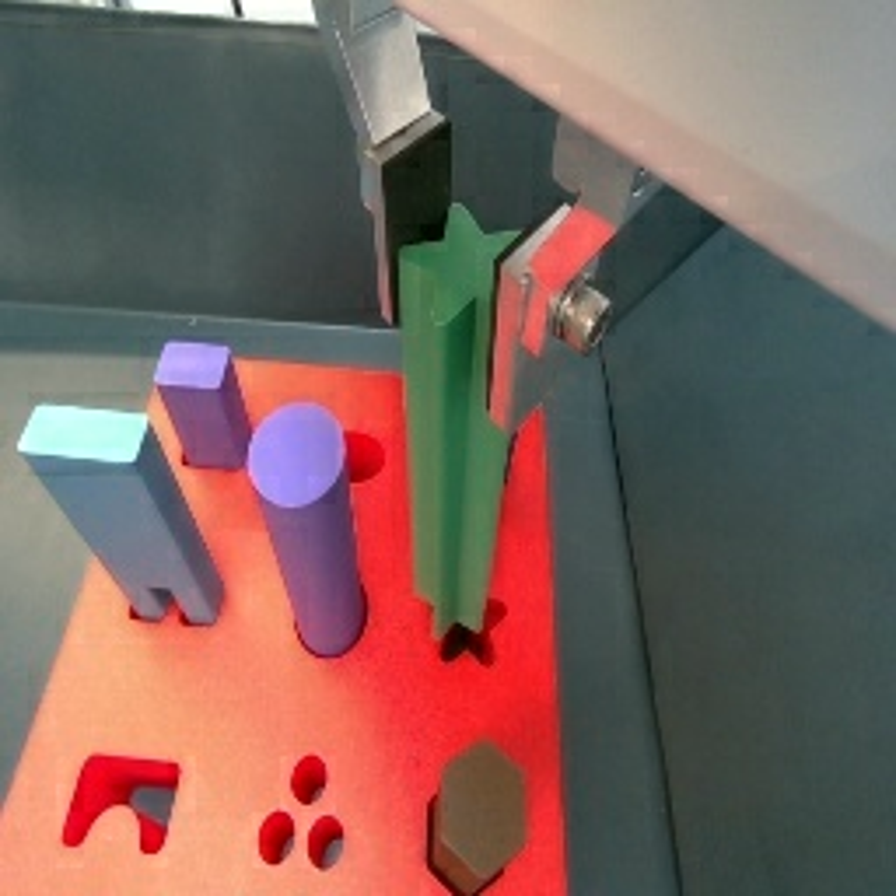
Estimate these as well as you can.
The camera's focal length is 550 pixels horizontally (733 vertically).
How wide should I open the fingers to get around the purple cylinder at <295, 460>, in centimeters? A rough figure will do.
~3 centimeters
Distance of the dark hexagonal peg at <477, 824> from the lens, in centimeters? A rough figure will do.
~18 centimeters
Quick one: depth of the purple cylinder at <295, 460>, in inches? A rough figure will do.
~7 inches
